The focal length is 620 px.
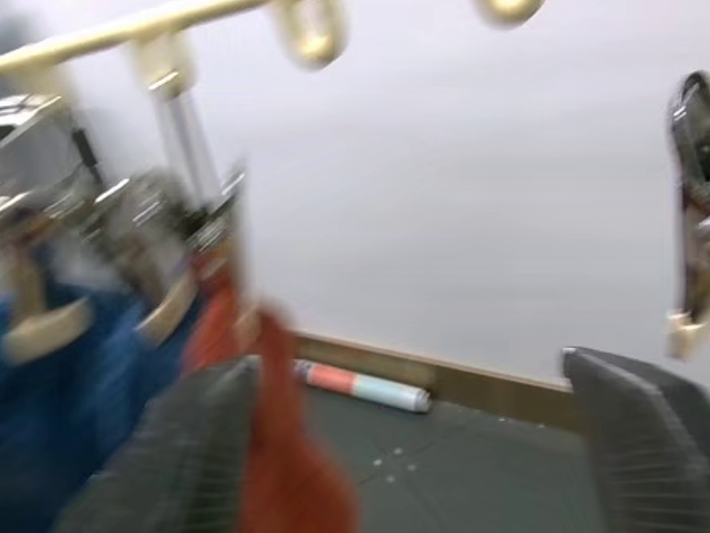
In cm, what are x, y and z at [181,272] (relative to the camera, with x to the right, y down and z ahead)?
(-5.5, 0.2, 19.6)

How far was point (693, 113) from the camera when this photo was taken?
220 mm

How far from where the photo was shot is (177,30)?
0.154m

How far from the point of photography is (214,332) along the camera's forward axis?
0.605ft

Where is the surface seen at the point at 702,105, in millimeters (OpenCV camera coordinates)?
(126, -58, 224)

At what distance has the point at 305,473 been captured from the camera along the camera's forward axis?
228 millimetres

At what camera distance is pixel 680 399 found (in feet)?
0.252

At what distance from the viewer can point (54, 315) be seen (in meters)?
0.189

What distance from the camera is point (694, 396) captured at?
3.06 inches

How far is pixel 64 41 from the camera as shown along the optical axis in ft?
0.552

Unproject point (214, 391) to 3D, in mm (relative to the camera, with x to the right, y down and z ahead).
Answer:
(-20, 18, 86)

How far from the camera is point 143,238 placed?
0.620ft
